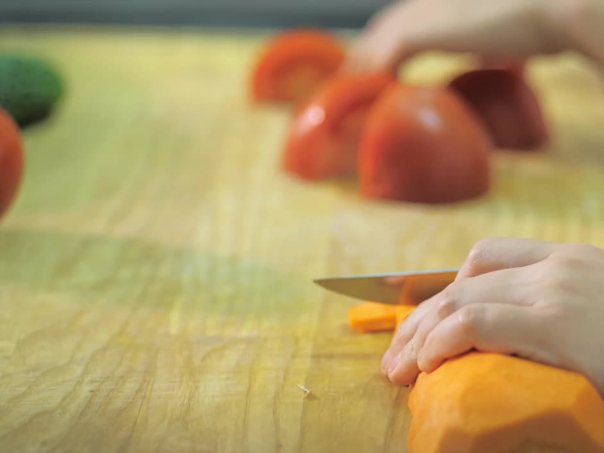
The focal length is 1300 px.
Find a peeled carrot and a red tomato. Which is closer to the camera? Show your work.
Peeled carrot: pixel (374, 316), depth ≈ 55.7 cm
Red tomato: pixel (422, 148), depth ≈ 69.5 cm
Depths: 55.7 < 69.5
Closer to the camera: peeled carrot
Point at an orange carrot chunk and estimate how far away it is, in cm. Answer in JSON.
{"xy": [508, 412], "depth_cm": 43.9}
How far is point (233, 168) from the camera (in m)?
0.773
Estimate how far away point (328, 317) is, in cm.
57.3
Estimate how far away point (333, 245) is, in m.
0.660
